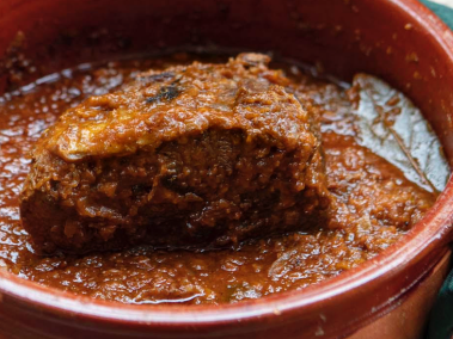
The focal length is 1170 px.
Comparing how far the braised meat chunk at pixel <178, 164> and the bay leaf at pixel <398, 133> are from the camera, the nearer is the braised meat chunk.
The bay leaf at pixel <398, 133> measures 29 millimeters across.
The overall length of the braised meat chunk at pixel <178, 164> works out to 122 millimeters.
